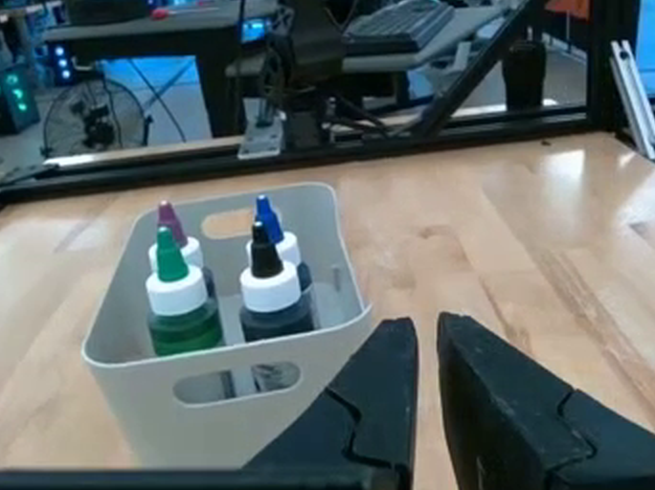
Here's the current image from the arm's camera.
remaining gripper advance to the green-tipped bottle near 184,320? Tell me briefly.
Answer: 165 millimetres along the approach axis.
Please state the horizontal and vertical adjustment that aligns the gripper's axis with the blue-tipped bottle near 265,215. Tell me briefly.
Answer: Go 59 millimetres left and 47 millimetres down.
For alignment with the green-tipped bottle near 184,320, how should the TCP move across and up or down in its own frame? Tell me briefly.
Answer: Move the gripper 95 millimetres left and 89 millimetres down.
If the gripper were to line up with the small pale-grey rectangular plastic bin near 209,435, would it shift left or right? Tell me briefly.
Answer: Left for the small pale-grey rectangular plastic bin near 209,435.
